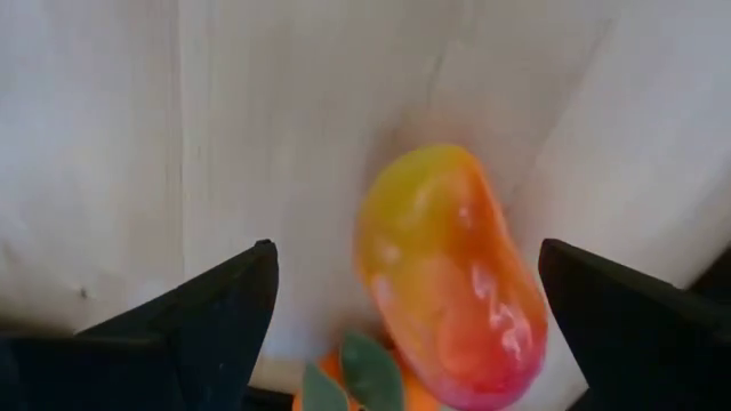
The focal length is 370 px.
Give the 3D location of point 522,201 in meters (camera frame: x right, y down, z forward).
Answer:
(0.069, -0.001, 0.160)

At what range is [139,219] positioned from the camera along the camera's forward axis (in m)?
0.17

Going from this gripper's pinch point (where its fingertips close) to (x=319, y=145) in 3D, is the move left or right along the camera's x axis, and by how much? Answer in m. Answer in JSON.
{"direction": "left", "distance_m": 0.029}

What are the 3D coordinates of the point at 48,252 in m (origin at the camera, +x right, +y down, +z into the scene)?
(-0.161, 0.025, 0.188)

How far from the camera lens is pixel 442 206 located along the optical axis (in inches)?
4.73

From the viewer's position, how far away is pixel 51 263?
0.19 meters

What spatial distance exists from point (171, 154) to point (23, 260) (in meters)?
0.11

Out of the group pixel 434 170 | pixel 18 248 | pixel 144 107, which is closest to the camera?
pixel 434 170

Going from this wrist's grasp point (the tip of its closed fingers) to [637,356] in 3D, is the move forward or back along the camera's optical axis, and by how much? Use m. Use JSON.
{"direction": "back", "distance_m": 0.040}

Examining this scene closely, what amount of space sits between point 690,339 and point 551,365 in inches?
7.04

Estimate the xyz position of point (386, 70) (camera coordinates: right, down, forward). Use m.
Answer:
(0.008, -0.049, 0.135)

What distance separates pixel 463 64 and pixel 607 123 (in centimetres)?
6.2

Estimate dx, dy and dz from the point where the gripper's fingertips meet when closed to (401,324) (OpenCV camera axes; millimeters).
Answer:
(3, 25, 25)

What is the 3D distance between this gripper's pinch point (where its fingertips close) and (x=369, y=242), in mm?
26

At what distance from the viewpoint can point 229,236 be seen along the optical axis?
17.7 centimetres

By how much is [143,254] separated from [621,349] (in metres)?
0.20

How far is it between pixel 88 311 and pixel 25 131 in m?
0.11

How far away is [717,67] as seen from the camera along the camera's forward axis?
129 millimetres

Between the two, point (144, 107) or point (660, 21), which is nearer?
point (660, 21)

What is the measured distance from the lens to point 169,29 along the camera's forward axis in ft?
0.43

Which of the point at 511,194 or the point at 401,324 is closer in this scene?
the point at 401,324

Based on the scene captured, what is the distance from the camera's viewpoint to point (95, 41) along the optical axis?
0.13 meters

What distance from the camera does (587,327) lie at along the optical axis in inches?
3.25

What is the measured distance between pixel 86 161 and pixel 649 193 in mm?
243

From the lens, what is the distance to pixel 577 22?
0.12m

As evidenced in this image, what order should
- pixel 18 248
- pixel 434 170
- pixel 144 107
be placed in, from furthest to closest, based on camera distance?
pixel 18 248, pixel 144 107, pixel 434 170
